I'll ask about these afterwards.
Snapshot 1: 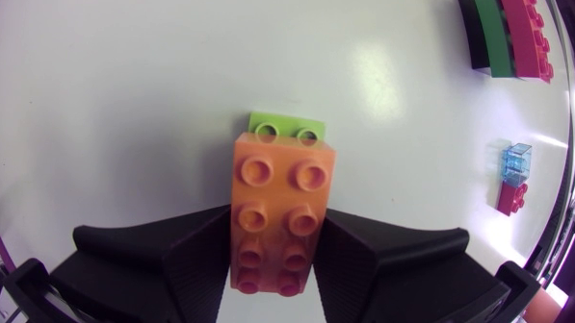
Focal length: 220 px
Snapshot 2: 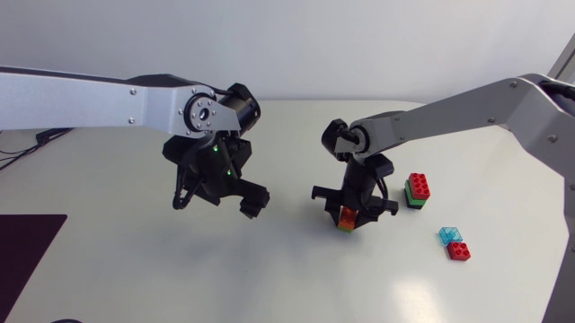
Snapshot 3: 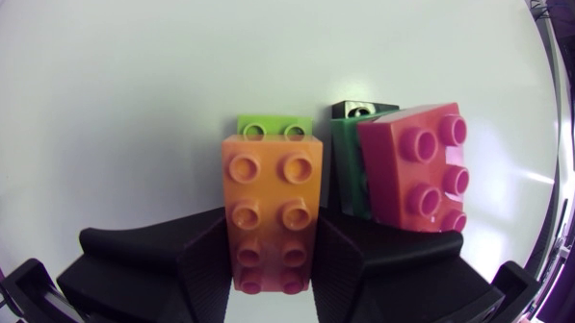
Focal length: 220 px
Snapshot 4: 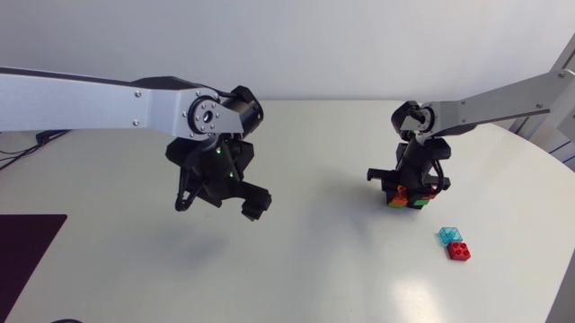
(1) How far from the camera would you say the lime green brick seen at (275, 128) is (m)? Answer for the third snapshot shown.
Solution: 0.09
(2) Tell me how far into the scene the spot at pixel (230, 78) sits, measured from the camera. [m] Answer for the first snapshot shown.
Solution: 0.10
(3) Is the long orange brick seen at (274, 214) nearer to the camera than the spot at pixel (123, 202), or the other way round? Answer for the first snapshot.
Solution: long orange brick seen at (274, 214)
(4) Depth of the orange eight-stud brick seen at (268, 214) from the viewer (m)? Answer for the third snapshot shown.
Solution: 0.08
